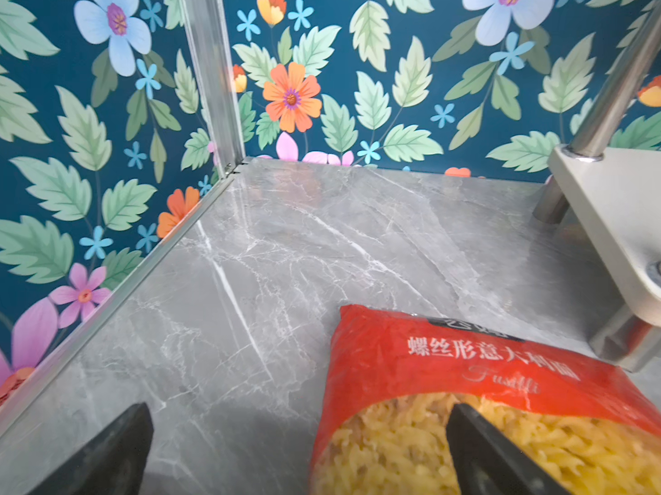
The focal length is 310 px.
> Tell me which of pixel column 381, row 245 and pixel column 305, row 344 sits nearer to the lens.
pixel column 305, row 344
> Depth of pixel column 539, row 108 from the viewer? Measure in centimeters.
Estimated at 38.8cm.
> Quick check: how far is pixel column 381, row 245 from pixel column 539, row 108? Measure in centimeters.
approx 26.4cm
